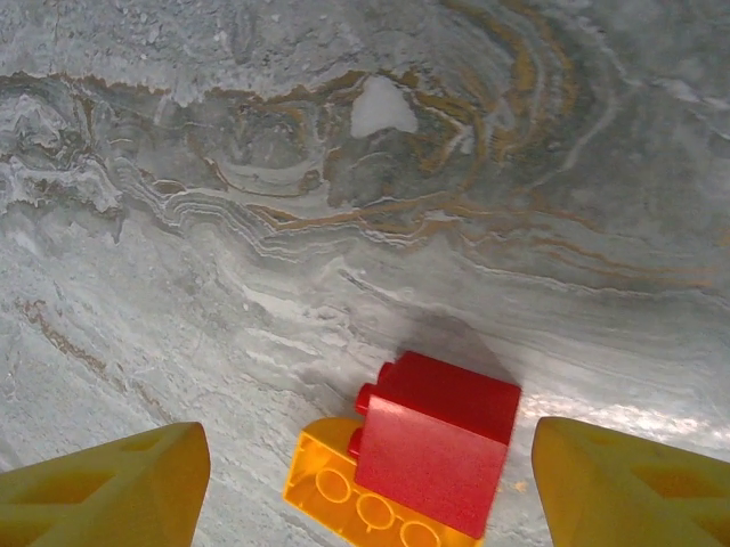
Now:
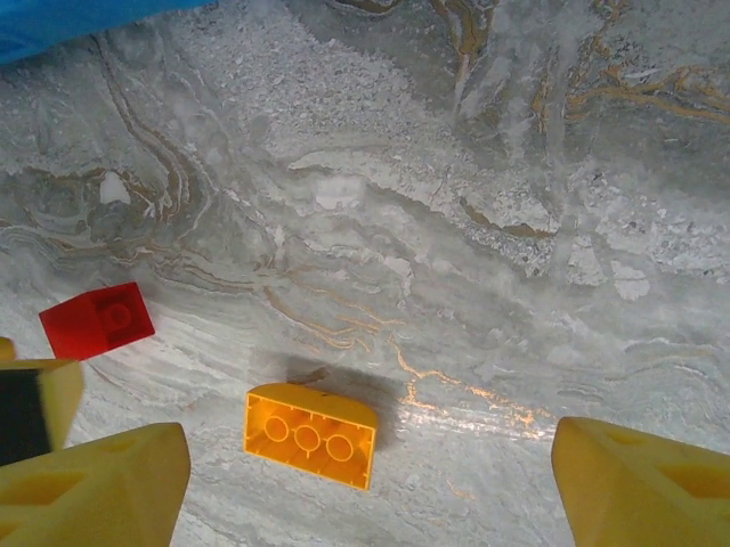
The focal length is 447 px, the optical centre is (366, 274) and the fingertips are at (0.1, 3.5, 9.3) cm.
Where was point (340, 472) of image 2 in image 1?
out of view
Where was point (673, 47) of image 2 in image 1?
out of view
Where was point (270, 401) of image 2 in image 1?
out of view
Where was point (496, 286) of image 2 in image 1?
out of view
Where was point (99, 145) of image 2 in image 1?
[355, 28]
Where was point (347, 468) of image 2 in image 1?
out of view
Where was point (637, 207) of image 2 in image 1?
out of view
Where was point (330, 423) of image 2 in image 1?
out of view
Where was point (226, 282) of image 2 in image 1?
[637, 270]
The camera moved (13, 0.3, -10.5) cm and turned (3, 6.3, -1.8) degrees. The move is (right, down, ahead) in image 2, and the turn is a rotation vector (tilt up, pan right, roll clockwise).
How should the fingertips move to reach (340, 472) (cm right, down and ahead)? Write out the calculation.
In image 1: out of view, so can't triangulate
Depth by eye: about 20.1 cm
Right of the camera = (x - centre x) * depth / focal length = (340 - 366) * 20.1 / 447 = -1.2 cm
Down from the camera = (y - centre y) * depth / focal length = (472 - 274) * 20.1 / 447 = 8.9 cm
Offset = (right, down, depth) - fingertips = (-1.2, 8.9, 20.1) - (0.1, 3.5, 9.3) = (-1.3, 5.4, 10.8) cm
Between the fingers? no
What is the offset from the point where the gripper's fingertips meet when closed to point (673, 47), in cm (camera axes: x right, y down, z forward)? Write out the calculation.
In image 1: out of view, so can't triangulate
Depth by eye: about 15.5 cm
Right of the camera: about 10.8 cm
Down from the camera: about -8.0 cm
Offset = (right, down, depth) - fingertips = (10.8, -8.0, 15.5) - (0.1, 3.5, 9.3) = (10.7, -11.5, 6.2) cm
Between the fingers? no
